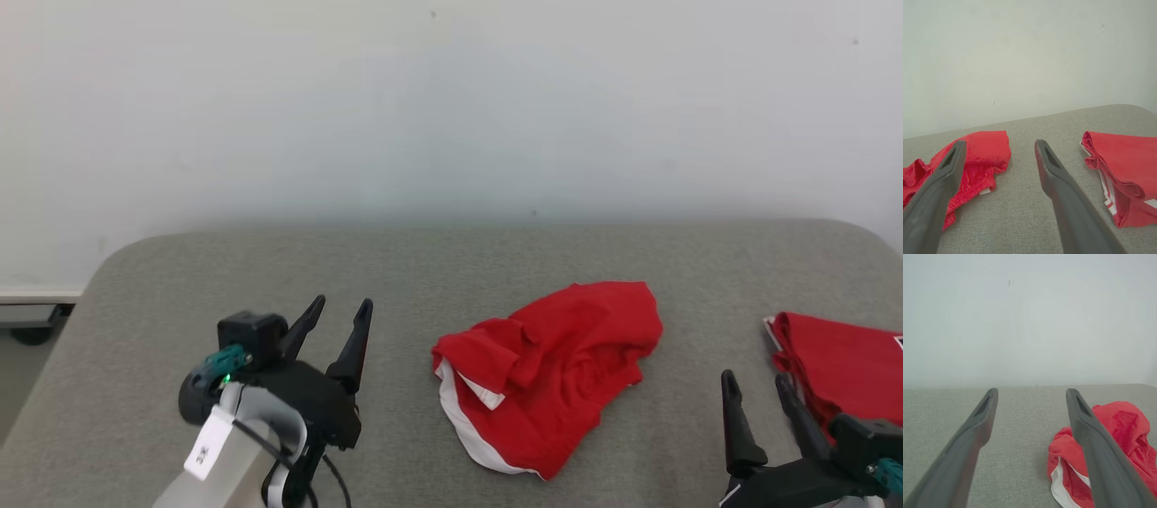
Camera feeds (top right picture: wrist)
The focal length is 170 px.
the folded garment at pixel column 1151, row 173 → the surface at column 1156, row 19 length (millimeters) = 554
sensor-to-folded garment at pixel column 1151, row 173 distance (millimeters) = 221
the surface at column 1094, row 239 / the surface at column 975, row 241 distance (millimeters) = 209
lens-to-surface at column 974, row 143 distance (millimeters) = 277
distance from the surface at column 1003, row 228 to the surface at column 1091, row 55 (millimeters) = 552
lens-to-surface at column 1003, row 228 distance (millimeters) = 225
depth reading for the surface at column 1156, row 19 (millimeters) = 550
